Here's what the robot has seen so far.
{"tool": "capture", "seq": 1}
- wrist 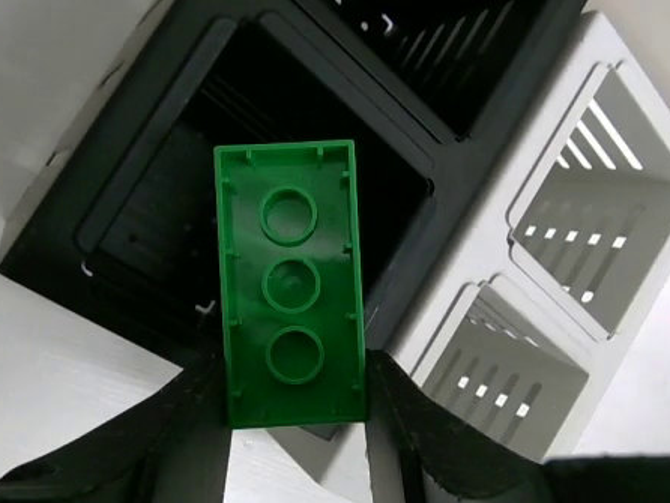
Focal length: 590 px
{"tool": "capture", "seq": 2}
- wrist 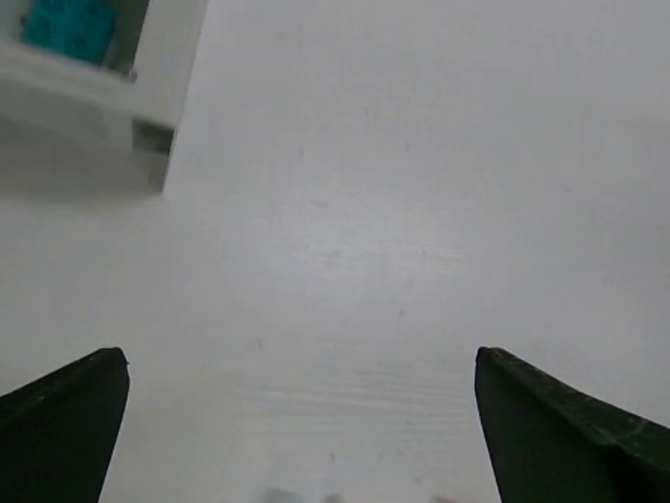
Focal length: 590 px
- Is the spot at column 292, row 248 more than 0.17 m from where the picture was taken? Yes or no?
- yes
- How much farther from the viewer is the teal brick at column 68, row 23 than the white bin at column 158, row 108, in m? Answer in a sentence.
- That's about 0.075 m.
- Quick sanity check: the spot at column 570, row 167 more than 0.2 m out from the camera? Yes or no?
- yes
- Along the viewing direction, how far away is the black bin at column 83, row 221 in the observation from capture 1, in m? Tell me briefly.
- Around 0.139 m.
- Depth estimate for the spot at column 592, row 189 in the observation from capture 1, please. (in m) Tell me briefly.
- Somewhere near 0.292 m.
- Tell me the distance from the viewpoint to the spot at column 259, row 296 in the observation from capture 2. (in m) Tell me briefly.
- About 0.330 m.
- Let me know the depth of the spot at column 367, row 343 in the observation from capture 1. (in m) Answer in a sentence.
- I'd estimate 0.183 m.
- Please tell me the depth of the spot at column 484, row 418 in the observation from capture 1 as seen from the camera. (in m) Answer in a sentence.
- The camera is 0.266 m from the spot at column 484, row 418 in the observation from capture 1.
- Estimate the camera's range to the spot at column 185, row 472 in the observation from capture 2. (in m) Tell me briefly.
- Depth: 0.309 m.
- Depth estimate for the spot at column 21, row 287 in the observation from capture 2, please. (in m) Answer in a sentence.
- It's 0.293 m away.
